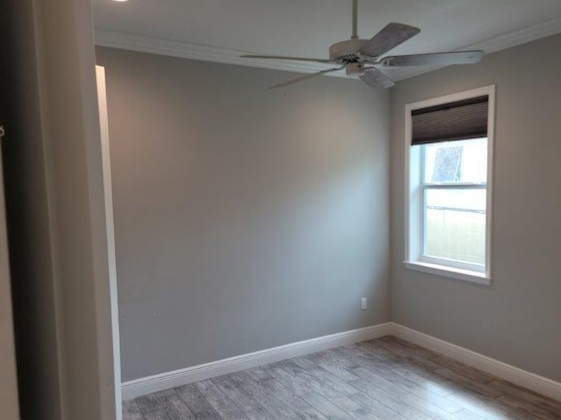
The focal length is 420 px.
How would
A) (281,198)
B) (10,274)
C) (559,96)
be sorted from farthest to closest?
(281,198)
(559,96)
(10,274)

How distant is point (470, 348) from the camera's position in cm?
367

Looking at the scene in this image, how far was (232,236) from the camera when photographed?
11.8 feet

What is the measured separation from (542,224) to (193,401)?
2.95m

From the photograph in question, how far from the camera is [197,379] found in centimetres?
347

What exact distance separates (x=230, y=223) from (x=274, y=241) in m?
0.47

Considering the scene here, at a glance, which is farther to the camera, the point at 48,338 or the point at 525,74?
the point at 525,74

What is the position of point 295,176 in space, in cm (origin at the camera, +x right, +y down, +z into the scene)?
(14, -31, 388)

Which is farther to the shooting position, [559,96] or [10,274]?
[559,96]

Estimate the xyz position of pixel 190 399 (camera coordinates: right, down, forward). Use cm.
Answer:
(-69, 145, 317)

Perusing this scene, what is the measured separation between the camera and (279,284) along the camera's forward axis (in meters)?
3.85

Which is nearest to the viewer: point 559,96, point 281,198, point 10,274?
point 10,274

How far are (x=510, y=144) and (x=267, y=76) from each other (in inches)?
81.9

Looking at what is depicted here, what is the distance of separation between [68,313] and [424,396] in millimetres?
3268

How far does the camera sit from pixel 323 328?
4117 millimetres

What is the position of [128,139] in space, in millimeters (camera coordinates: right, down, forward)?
(-1130, -521, 3140)

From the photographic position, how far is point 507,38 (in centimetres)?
320

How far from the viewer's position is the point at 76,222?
47cm

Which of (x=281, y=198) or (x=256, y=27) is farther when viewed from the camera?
(x=281, y=198)

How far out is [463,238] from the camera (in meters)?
3.83

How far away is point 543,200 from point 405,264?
152 centimetres

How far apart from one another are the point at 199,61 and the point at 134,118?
719 millimetres

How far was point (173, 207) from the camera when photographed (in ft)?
10.9
